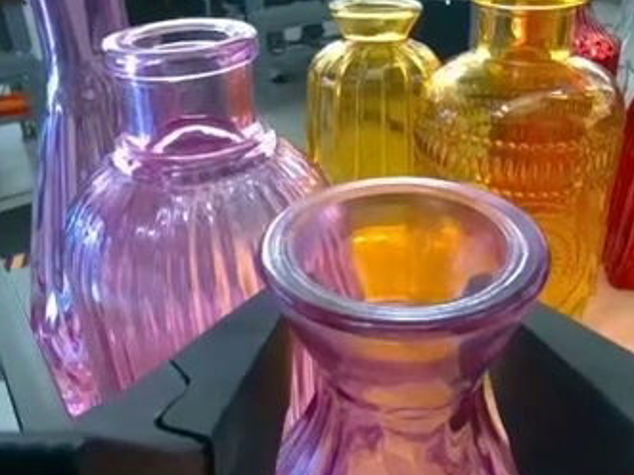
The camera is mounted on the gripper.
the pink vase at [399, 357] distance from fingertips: 4 cm.
